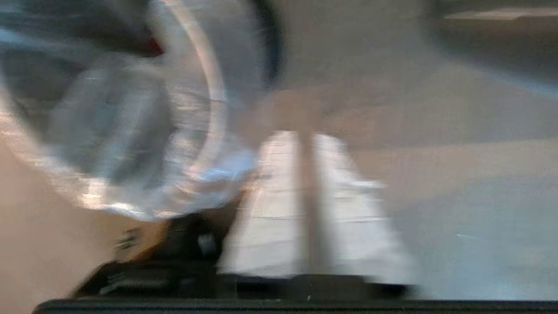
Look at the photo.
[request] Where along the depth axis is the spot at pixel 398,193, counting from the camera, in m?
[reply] I'd say 0.579 m.
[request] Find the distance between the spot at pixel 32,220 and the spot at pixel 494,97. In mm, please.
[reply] Straight line: 1105 mm.
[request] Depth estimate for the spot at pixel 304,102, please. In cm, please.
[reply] 51.9 cm or so.
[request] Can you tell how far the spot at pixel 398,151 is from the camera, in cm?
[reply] The depth is 53.6 cm.
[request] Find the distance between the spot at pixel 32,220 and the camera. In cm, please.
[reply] Around 75.4 cm.
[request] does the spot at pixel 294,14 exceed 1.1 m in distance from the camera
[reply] no
